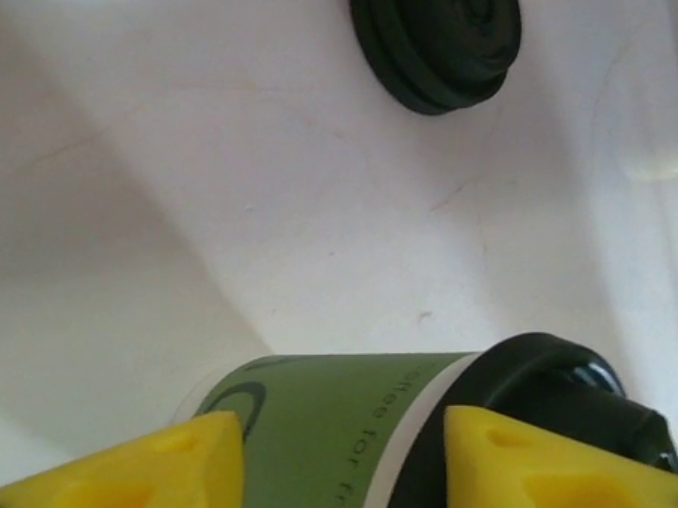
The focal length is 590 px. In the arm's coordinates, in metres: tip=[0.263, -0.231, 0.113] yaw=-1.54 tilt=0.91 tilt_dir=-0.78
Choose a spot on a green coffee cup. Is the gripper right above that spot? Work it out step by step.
Green coffee cup: pixel (320, 478)
Going straight down, the gripper lands at: (101, 380)
Error right in the picture ≈ 0.017 m
Error up in the picture ≈ -0.014 m
Picture right, in the arm's axes = (cos(yaw), sin(yaw)) = (cos(-1.54), sin(-1.54)) = (0.031, -1.000)
Picture up, in the arm's axes = (-sin(yaw), cos(yaw)) = (1.000, 0.031)
Move = error right * picture right + error up * picture up = 0.017 * (0.031, -1.000) + (-0.014) * (1.000, 0.031) = (-0.013, -0.017) m
Goal = tip + move = (0.263, -0.231) + (-0.013, -0.017) = (0.250, -0.248) m
Length of the move = sqrt((-0.013)^2 + (-0.017)^2) = 0.021 m
Lined up (within 0.02 m)? 0.021 >= 0.02, so no
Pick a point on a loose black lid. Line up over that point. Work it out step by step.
Loose black lid: pixel (436, 5)
Going straight down, the gripper lands at: (101, 380)
Error right in the picture ≈ 0.113 m
Error up in the picture ≈ 0.136 m
Picture right, in the arm's axes = (cos(yaw), sin(yaw)) = (cos(-1.54), sin(-1.54)) = (0.031, -1.000)
Picture up, in the arm's axes = (-sin(yaw), cos(yaw)) = (1.000, 0.031)
Move = error right * picture right + error up * picture up = 0.113 * (0.031, -1.000) + 0.136 * (1.000, 0.031) = (0.140, -0.109) m
Goal = tip + move = (0.263, -0.231) + (0.140, -0.109) = (0.403, -0.340) m
Length of the move = sqrt(0.140^2 + (-0.109)^2) = 0.177 m
Lined up before the move (within 0.02 m)? 0.177 >= 0.02, so no
